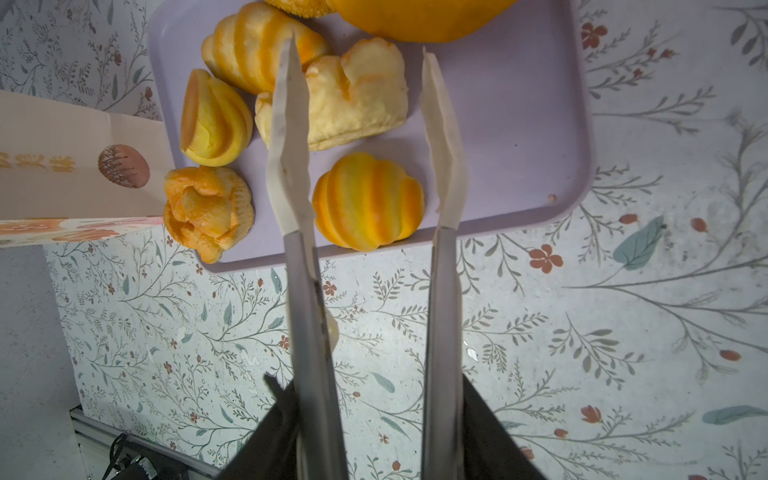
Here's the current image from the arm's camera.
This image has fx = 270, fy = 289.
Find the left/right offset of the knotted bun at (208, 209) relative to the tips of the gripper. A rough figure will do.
Left 15cm.
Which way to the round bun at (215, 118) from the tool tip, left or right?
Left.
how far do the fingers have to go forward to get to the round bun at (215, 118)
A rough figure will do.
About 16cm.
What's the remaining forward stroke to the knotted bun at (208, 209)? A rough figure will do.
About 16cm.
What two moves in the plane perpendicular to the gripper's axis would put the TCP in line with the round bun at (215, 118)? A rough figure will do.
Left 13cm and up 7cm.
